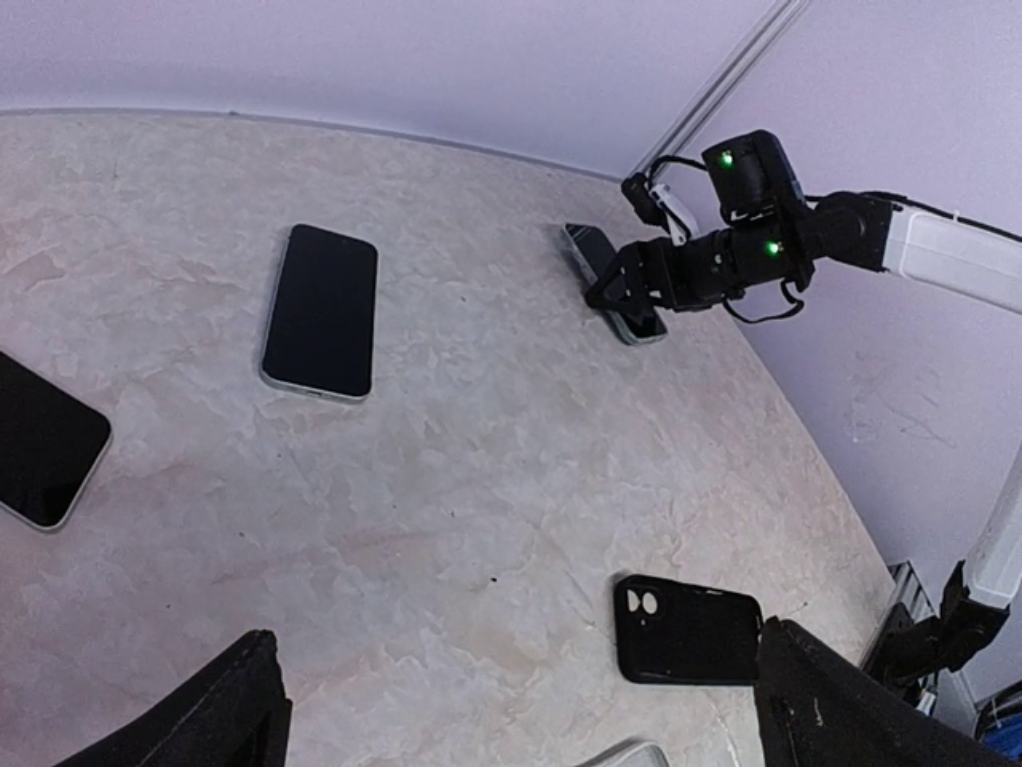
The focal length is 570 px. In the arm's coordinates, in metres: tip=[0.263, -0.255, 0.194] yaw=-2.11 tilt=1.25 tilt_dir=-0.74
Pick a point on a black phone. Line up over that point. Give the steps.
Black phone: pixel (682, 631)
Going straight down, the gripper lands at: (310, 736)
Gap right in the picture ≈ 0.244 m
Gap up in the picture ≈ 0.088 m
Picture right, in the arm's axes = (cos(yaw), sin(yaw)) = (cos(-2.11), sin(-2.11)) = (-0.513, -0.858)
Picture up, in the arm's axes = (-sin(yaw), cos(yaw)) = (0.858, -0.513)
Move = gap right × picture right + gap up × picture up = 0.244 × (-0.513, -0.858) + 0.088 × (0.858, -0.513) = (-0.050, -0.254) m
New position = tip + move = (0.263, -0.255) + (-0.050, -0.254) = (0.213, -0.509) m
Distance to move = √((-0.050)² + (-0.254)²) = 0.259 m
Lined up already (within 0.02 m)? 0.259 ≥ 0.02, so no
